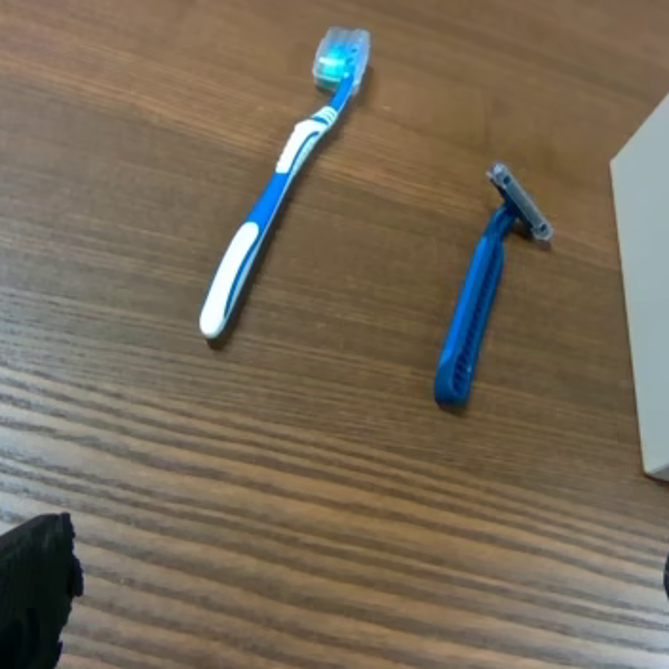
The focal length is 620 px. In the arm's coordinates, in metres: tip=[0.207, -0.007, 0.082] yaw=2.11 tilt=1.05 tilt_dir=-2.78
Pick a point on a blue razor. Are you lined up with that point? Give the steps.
Blue razor: at (460, 352)
Where the gripper would land, going straight down: (267, 623)
Gap right in the image ≈ 0.061 m
Gap up in the image ≈ 0.094 m
Image right, in the arm's axes = (cos(yaw), sin(yaw)) = (cos(2.11), sin(2.11)) = (-0.513, 0.858)
Image up, in the arm's axes = (-sin(yaw), cos(yaw)) = (-0.858, -0.513)
Move = gap right × image right + gap up × image up = 0.061 × (-0.513, 0.858) + 0.094 × (-0.858, -0.513) = (-0.112, 0.004) m
Target = tip + move = (0.207, -0.007) + (-0.112, 0.004) = (0.095, -0.003) m
Length of the move = √((-0.112)² + 0.004²) = 0.112 m
Lined up (within 0.02 m)? 0.112 ≥ 0.02, so no
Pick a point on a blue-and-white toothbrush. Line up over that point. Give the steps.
Blue-and-white toothbrush: at (343, 52)
Where the gripper would land, going straight down: (267, 623)
Gap right in the image ≈ 0.009 m
Gap up in the image ≈ 0.253 m
Image right, in the arm's axes = (cos(yaw), sin(yaw)) = (cos(2.11), sin(2.11)) = (-0.513, 0.858)
Image up, in the arm's axes = (-sin(yaw), cos(yaw)) = (-0.858, -0.513)
Move = gap right × image right + gap up × image up = 0.009 × (-0.513, 0.858) + 0.253 × (-0.858, -0.513) = (-0.222, -0.122) m
Target = tip + move = (0.207, -0.007) + (-0.222, -0.122) = (-0.015, -0.129) m
Length of the move = √((-0.222)² + (-0.122)²) = 0.253 m
Lined up already (within 0.02 m)? 0.253 ≥ 0.02, so no
